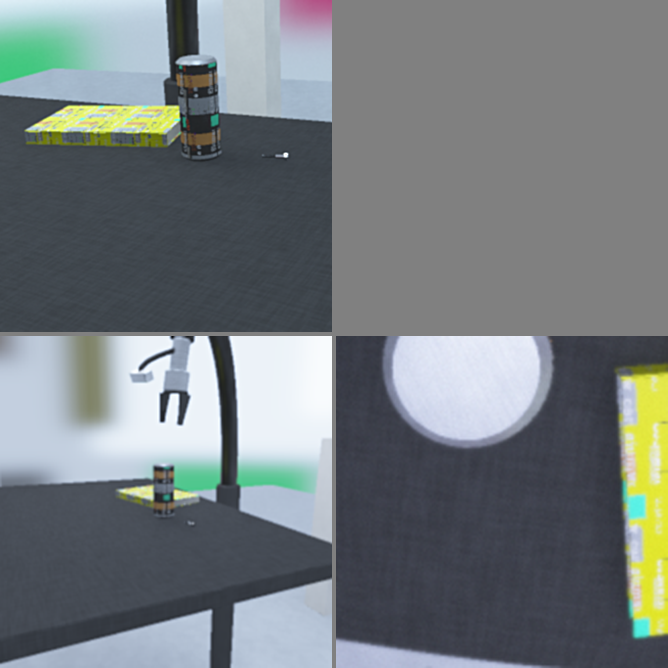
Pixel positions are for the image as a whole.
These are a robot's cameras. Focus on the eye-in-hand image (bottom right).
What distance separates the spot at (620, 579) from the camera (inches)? 14.8 inches
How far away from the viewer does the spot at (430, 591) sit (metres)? 0.383 metres
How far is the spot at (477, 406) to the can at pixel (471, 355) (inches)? 0.6 inches
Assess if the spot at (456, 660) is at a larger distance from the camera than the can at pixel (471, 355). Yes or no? Yes
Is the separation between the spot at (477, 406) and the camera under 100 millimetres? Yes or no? No
